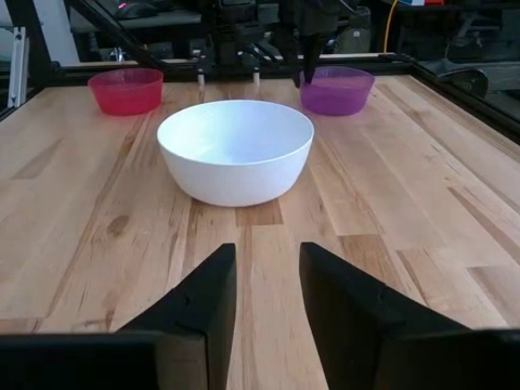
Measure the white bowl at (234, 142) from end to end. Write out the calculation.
True span ≈ 13.6 cm
Edge pixels: (163, 153), (307, 153)
Apparent span = 307 − 163 = 144 px
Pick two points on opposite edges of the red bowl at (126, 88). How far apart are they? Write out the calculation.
True span ≈ 10.3 cm
Edge pixels: (94, 95), (161, 88)
Apparent span = √((161 − 94)² + (95 − 88)²) = 67 px
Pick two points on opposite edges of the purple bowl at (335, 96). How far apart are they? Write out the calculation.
True span ≈ 10.0 cm
Edge pixels: (300, 91), (368, 91)
Apparent span = 368 − 300 = 68 px
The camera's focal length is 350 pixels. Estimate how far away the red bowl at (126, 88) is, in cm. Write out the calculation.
Depth = focal length × true span / apparent span = 350 × 10.3 / 67 = 53.8 cm
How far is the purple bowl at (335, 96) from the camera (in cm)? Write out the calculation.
Depth = focal length × true span / apparent span = 350 × 10.0 / 68 = 51.5 cm
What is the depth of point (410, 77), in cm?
69.2
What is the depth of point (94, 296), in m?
0.27
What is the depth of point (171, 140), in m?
0.38
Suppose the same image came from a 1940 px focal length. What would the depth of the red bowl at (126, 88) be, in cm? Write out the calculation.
Depth = focal length × true span / apparent span = 1940 × 10.3 / 67 = 298.2 cm
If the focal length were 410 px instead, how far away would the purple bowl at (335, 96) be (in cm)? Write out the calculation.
Depth = focal length × true span / apparent span = 410 × 10.0 / 68 = 60.3 cm
